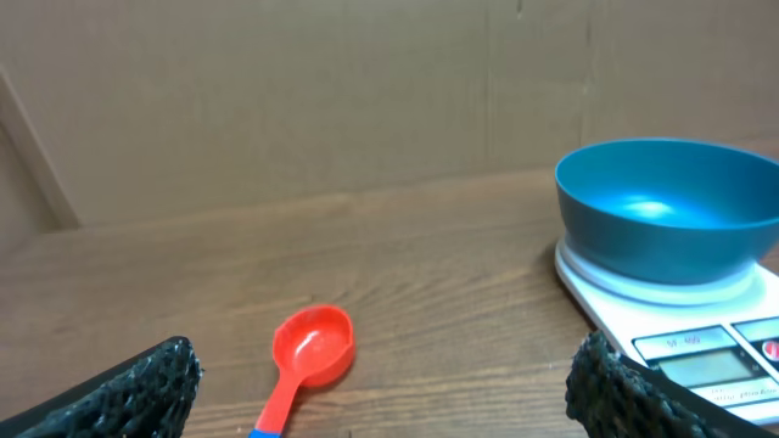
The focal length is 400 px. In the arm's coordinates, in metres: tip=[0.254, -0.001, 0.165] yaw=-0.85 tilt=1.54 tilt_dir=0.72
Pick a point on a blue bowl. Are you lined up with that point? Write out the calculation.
Blue bowl: at (670, 201)
Spot straight below the gripper: below the picture
Gap right in the picture: about 0.261 m
Gap up in the picture: about 0.275 m
Picture right, in the arm's axes = (cos(yaw), sin(yaw)) = (cos(-0.85), sin(-0.85)) = (0.660, -0.751)
Picture up, in the arm's axes = (-sin(yaw), cos(yaw)) = (0.751, 0.660)
Move = gap right * picture right + gap up * picture up = 0.261 * (0.660, -0.751) + 0.275 * (0.751, 0.660) = (0.379, -0.015) m
New position = tip + move = (0.254, -0.001) + (0.379, -0.015) = (0.633, -0.016) m
Length of the move = sqrt(0.379^2 + (-0.015)^2) = 0.379 m
Lined up (within 0.02 m)? 0.379 >= 0.02, so no
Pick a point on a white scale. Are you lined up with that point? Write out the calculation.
White scale: at (696, 330)
Spot straight below the gripper: below the picture
Gap right in the picture: about 0.203 m
Gap up in the picture: about 0.141 m
Picture right, in the arm's axes = (cos(yaw), sin(yaw)) = (cos(-0.85), sin(-0.85)) = (0.660, -0.751)
Picture up, in the arm's axes = (-sin(yaw), cos(yaw)) = (0.751, 0.660)
Move = gap right * picture right + gap up * picture up = 0.203 * (0.660, -0.751) + 0.141 * (0.751, 0.660) = (0.240, -0.059) m
New position = tip + move = (0.254, -0.001) + (0.240, -0.059) = (0.494, -0.060) m
Length of the move = sqrt(0.240^2 + (-0.059)^2) = 0.247 m
Lined up (within 0.02 m)? 0.247 >= 0.02, so no
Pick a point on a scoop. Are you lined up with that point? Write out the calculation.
Scoop: at (314, 335)
Spot straight below the gripper: below the picture
Gap right in the picture: about -0.080 m
Gap up in the picture: about 0.181 m
Picture right, in the arm's axes = (cos(yaw), sin(yaw)) = (cos(-0.85), sin(-0.85)) = (0.660, -0.751)
Picture up, in the arm's axes = (-sin(yaw), cos(yaw)) = (0.751, 0.660)
Move = gap right * picture right + gap up * picture up = -0.080 * (0.660, -0.751) + 0.181 * (0.751, 0.660) = (0.083, 0.180) m
New position = tip + move = (0.254, -0.001) + (0.083, 0.180) = (0.337, 0.179) m
Length of the move = sqrt(0.083^2 + 0.180^2) = 0.198 m
Lined up (within 0.02 m)? 0.198 >= 0.02, so no
